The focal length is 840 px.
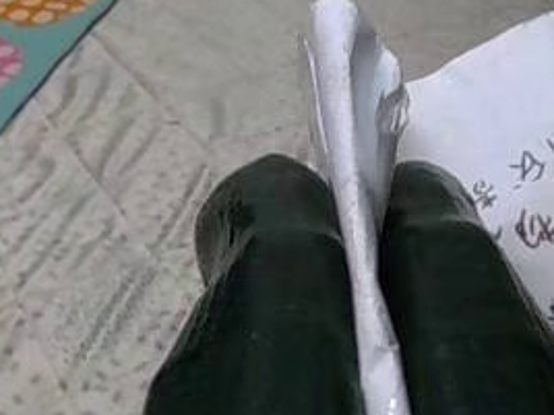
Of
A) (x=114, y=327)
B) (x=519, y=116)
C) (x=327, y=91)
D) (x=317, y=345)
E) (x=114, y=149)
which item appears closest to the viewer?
(x=317, y=345)

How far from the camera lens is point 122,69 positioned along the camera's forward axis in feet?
2.612

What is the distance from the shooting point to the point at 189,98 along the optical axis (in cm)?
75.8

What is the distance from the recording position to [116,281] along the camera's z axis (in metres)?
0.573

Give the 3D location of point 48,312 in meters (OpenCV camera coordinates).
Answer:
(-0.149, 0.068, 0.550)

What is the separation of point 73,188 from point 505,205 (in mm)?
565

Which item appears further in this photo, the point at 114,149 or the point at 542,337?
the point at 114,149

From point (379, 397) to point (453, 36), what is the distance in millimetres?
836

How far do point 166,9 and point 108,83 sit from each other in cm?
15.8

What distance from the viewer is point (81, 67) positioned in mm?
799

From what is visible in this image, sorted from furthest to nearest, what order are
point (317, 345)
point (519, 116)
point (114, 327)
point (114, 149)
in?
1. point (114, 149)
2. point (114, 327)
3. point (519, 116)
4. point (317, 345)

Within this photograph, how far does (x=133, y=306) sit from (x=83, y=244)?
0.244 ft

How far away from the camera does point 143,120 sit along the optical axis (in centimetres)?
73.0

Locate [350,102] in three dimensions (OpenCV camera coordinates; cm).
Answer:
(0.7, -1.1, 8.5)

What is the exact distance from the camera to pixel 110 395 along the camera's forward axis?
0.499m

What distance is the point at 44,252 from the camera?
59.5 centimetres

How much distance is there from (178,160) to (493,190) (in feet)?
1.886

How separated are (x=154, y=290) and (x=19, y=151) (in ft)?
0.678

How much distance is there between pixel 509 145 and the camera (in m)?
0.124

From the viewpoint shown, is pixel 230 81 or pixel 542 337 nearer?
pixel 542 337

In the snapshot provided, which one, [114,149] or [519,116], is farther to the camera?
[114,149]

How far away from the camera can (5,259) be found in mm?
589

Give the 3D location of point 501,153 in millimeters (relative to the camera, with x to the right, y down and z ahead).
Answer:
(33, -8, 124)
